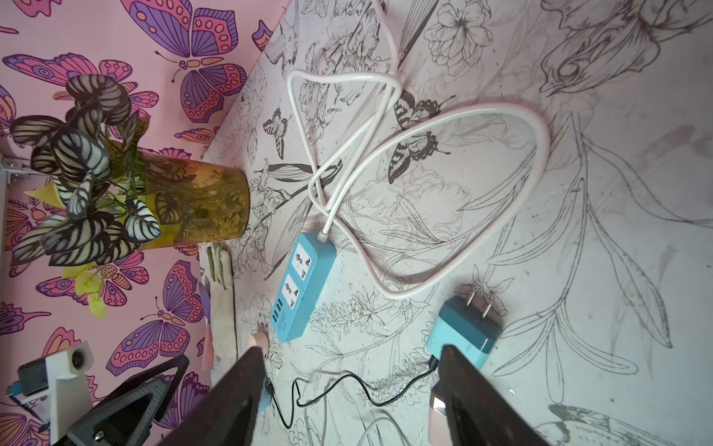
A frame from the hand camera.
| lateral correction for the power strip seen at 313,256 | left |
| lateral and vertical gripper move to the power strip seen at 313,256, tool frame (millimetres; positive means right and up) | (-48, -88) |
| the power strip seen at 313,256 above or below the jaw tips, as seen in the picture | above |
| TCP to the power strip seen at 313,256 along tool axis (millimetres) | 193 |
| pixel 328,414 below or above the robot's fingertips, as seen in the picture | below |
